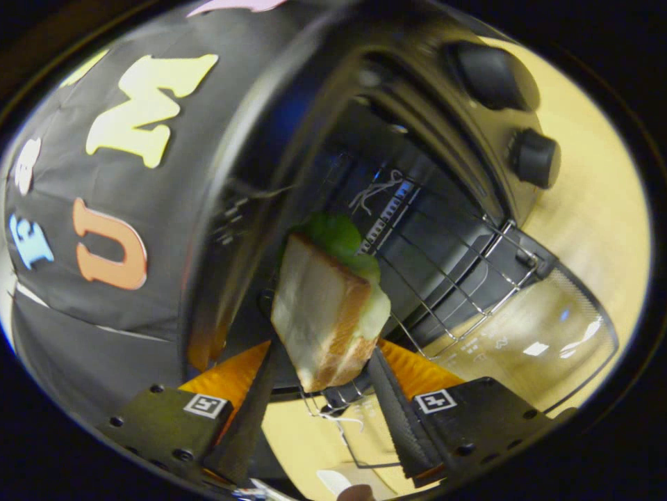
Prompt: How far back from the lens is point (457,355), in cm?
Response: It's about 15.4 centimetres away.

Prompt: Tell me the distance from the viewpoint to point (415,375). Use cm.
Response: Point (415,375) sits about 8.7 centimetres away.

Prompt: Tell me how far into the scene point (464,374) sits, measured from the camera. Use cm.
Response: 14.1 centimetres or so.

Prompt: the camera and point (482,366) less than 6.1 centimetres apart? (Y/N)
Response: N

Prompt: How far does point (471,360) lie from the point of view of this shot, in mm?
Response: The camera is 143 millimetres from point (471,360).

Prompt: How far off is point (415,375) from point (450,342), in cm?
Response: Around 10.6 centimetres.

